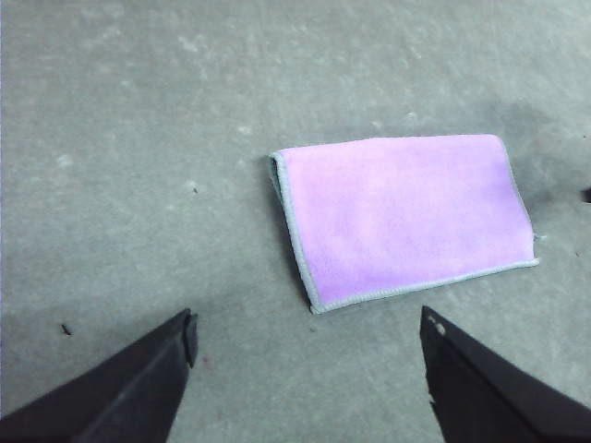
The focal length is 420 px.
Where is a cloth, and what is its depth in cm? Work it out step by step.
Location: (391, 216)
Edge pixels: (387, 137), (420, 288)
Apparent size = √((420 − 387)² + (288 − 137)²) = 155 px
Physical size ≈ 13.0 cm
Distance = focal length × physical size ÷ apparent size = 420 × 13.0 ÷ 155 = 35.2 cm
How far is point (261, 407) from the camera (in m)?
0.240
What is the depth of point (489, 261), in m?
0.350
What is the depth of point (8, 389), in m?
0.203
